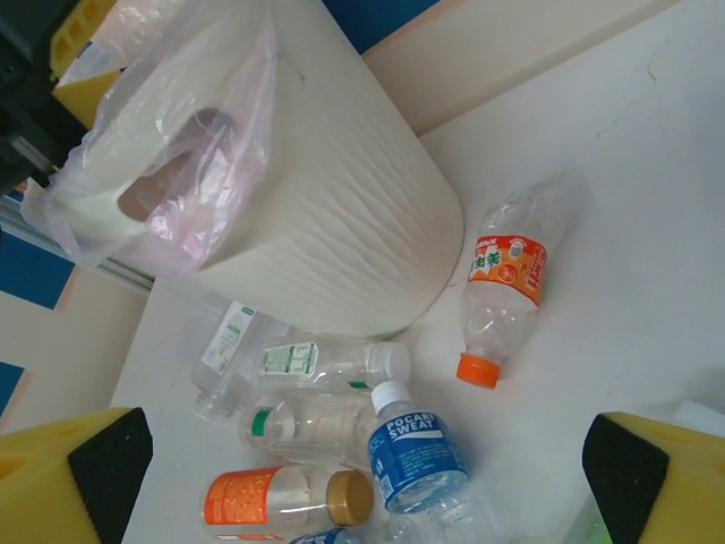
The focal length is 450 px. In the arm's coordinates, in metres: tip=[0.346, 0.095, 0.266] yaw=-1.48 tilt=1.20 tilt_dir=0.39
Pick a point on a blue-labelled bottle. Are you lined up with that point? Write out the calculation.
Blue-labelled bottle: pixel (417, 447)
Where the gripper would land if lowered vertically: (629, 538)
Gap right in the image ≈ -0.103 m
Gap up in the image ≈ 0.055 m
Image right, in the arm's axes = (cos(yaw), sin(yaw)) = (cos(-1.48), sin(-1.48)) = (0.091, -0.996)
Image up, in the arm's axes = (-sin(yaw), cos(yaw)) = (0.996, 0.091)
Move = gap right × image right + gap up × image up = -0.103 × (0.091, -0.996) + 0.055 × (0.996, 0.091) = (0.045, 0.108) m
Target = tip + move = (0.346, 0.095) + (0.045, 0.108) = (0.391, 0.203) m
Length of the move = √(0.045² + 0.108²) = 0.117 m
Lined up (within 0.02 m)? 0.117 ≥ 0.02, so no
